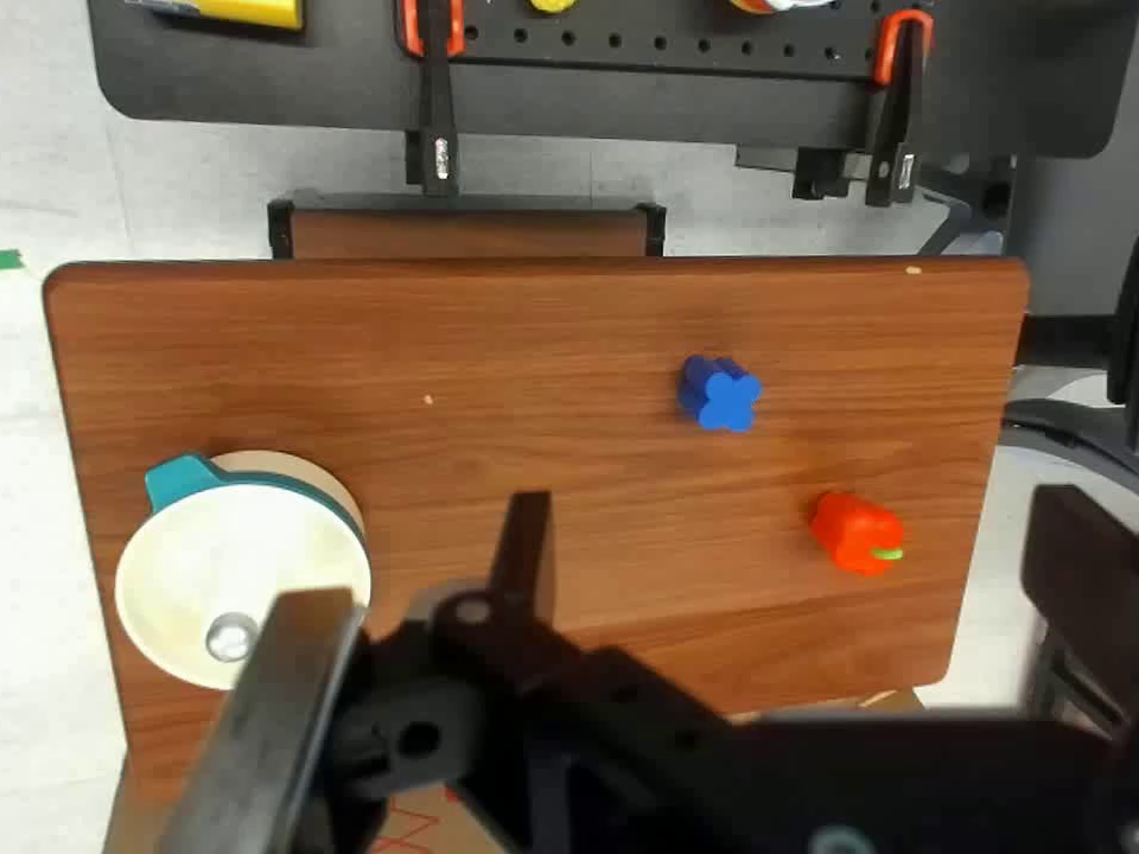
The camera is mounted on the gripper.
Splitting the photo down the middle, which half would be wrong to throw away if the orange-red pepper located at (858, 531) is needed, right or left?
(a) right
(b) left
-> (a)
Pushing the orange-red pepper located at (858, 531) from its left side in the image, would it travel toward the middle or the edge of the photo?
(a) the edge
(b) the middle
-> (a)
